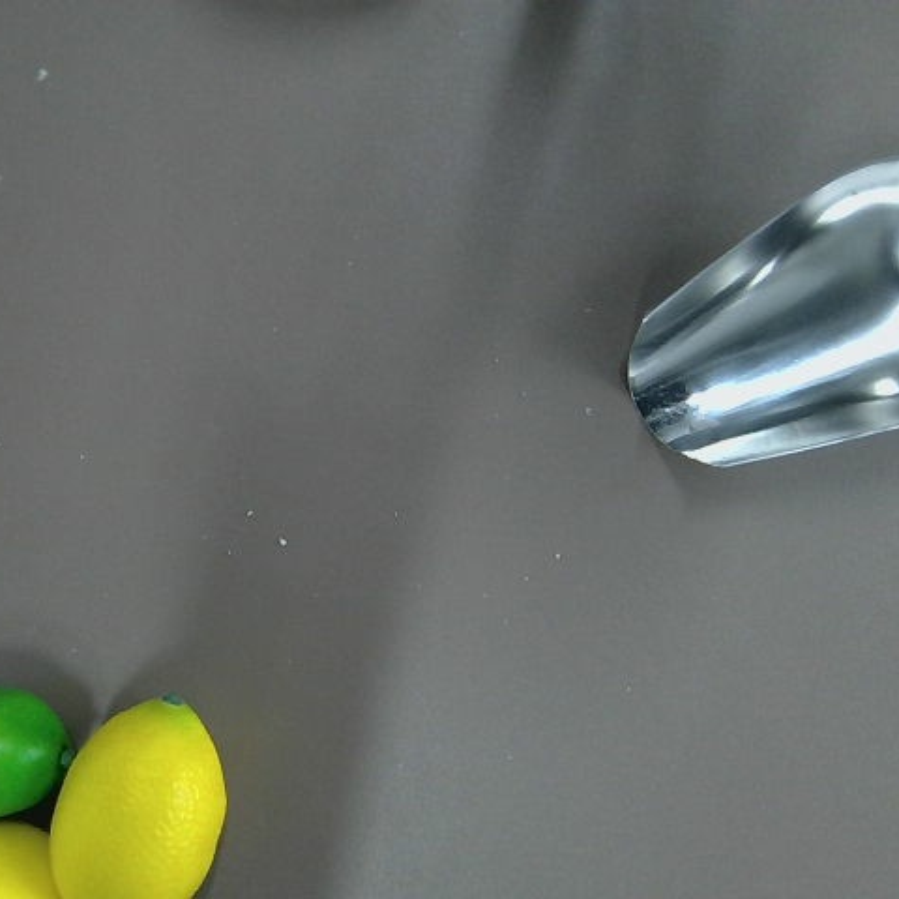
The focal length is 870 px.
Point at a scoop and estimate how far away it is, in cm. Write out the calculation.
Position in the image: (793, 347)
Edge pixels: (768, 224), (821, 446)
Apparent size = sqrt((821 - 768)^2 + (446 - 224)^2) = 228 px
Physical size ≈ 9.1 cm
Depth = focal length * physical size / apparent size = 870 * 9.1 / 228 = 34.7 cm
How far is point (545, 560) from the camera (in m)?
0.370
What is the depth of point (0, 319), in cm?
40.6
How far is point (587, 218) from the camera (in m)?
0.375
